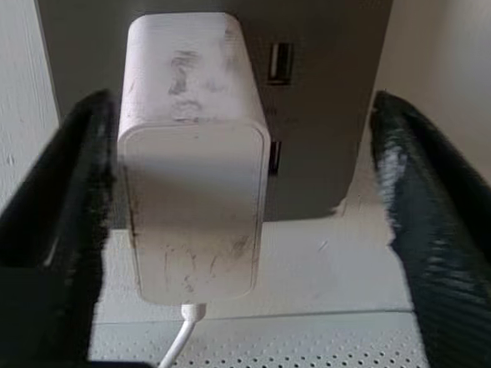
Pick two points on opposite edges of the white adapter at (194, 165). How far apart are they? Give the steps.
True span ≈ 7.3 cm
Opposite edges: (189, 13), (199, 302)
Span in the image = √((199 - 189)² + (302 - 13)²) = 289 px
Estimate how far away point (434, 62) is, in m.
0.16
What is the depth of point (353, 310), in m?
0.22
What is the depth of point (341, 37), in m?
0.14
